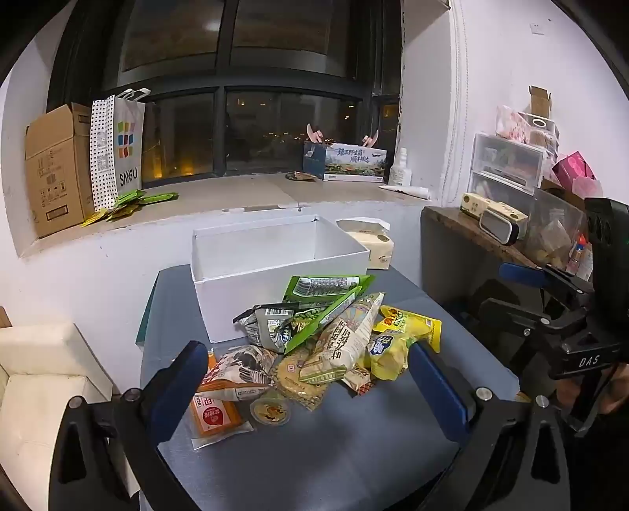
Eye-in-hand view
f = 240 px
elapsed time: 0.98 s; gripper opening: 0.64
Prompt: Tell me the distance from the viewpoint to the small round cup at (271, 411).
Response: 24.3 centimeters.

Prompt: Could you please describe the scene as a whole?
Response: An open white box stands on a grey table beside a heap of colourful snack packets, with black robotic equipment in the foreground. Behind the table, a wide window ledge holds a cardboard box, a paper shopping bag and other items. A cream seat is visible on the left, and a shelf with clear plastic containers is on the right.

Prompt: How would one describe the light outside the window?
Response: Dark, with some warm lights visible

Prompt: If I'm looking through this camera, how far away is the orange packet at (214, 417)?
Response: 23.4 centimeters.

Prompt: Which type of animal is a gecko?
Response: A reptile

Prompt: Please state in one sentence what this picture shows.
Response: The picture shows a pile of packaged snacks and an open white box on a grey table in front of a window, with black robotic grippers in view.

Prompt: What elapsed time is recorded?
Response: 0.98 s

